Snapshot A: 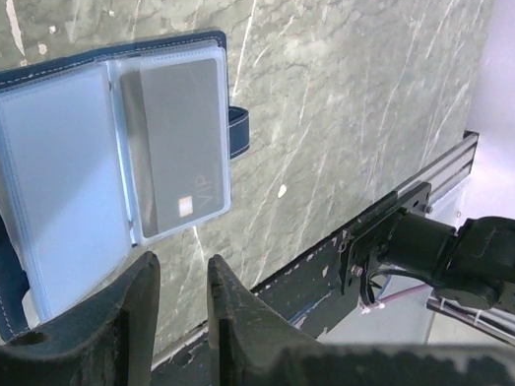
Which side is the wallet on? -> left
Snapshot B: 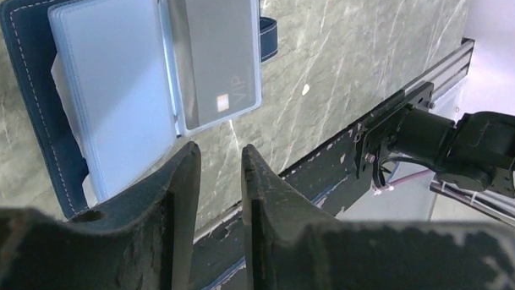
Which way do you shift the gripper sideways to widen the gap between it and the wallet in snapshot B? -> right
